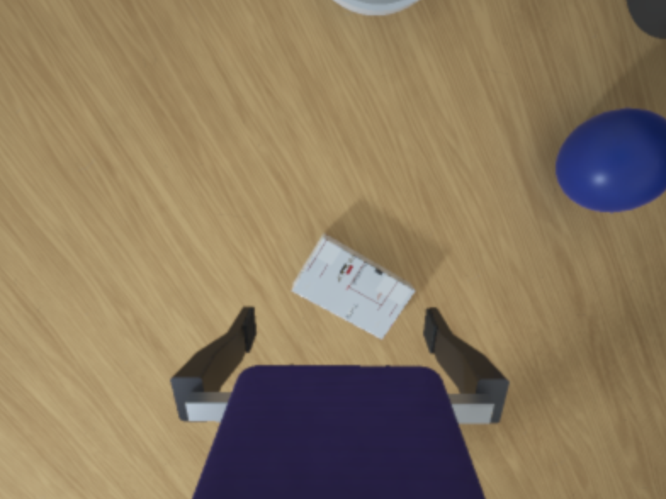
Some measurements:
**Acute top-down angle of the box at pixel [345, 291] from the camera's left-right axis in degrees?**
31

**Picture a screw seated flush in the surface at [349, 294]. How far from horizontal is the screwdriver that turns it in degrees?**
90

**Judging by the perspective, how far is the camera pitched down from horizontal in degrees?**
76

